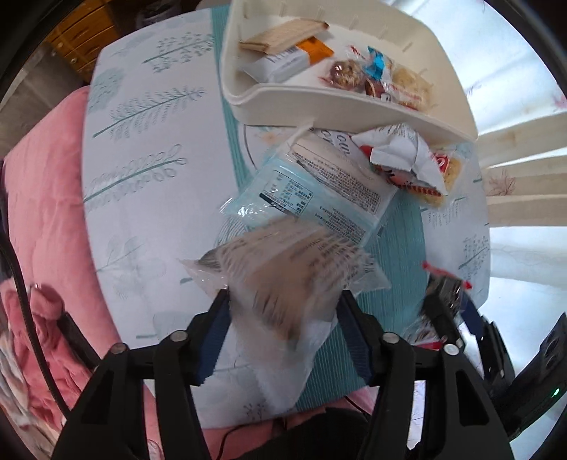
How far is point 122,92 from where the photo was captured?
18.5cm

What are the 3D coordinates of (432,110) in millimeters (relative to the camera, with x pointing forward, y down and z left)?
(241, -208, -242)

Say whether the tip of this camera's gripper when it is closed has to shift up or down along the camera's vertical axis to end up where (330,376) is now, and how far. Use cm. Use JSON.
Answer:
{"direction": "down", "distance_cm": 15.0}

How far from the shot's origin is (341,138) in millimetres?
236

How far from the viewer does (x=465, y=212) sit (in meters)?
0.280

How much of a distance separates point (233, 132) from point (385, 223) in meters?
0.208

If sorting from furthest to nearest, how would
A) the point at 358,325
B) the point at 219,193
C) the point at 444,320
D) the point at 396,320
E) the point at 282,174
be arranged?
the point at 396,320 > the point at 219,193 > the point at 282,174 > the point at 444,320 > the point at 358,325

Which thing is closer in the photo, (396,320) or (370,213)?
(370,213)

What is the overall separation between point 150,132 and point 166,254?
0.476ft

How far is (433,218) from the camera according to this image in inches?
10.44

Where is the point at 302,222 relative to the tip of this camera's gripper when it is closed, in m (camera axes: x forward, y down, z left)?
(0.053, -0.050, -0.017)

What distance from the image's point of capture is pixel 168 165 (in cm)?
20.6

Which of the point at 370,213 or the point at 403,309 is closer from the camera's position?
the point at 370,213

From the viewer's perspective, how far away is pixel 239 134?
0.711 feet

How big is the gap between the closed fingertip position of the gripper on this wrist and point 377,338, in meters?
0.068

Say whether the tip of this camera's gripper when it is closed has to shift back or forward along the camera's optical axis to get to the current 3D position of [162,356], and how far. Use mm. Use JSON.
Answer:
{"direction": "back", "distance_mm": 69}

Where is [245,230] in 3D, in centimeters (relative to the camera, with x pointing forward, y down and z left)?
(22.3, -0.9, 3.8)

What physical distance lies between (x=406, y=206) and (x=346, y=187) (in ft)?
0.371

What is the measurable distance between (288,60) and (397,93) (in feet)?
0.507

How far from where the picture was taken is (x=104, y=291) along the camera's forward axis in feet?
0.650

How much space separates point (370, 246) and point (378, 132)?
13.2 centimetres

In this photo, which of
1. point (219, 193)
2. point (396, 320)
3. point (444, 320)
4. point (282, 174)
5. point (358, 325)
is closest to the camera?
point (358, 325)

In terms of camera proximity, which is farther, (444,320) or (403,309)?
(403,309)

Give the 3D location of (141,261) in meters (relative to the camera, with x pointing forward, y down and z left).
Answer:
(0.206, 0.024, 0.157)

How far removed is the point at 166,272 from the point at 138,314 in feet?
0.228

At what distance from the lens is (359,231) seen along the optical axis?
209 millimetres

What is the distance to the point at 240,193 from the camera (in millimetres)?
221
